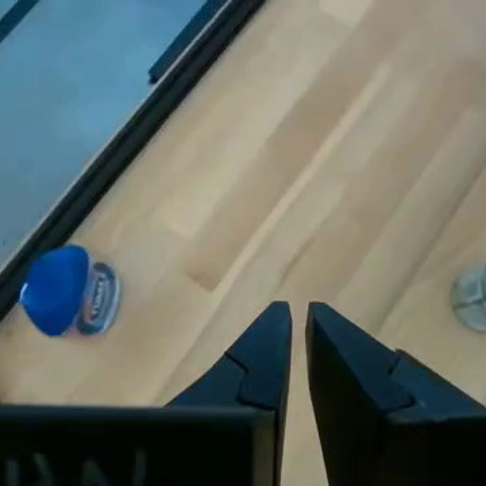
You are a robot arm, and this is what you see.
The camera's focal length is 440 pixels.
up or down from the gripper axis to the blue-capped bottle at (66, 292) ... Down.
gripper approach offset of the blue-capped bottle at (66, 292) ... 19 centimeters.
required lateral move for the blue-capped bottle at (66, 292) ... Left.
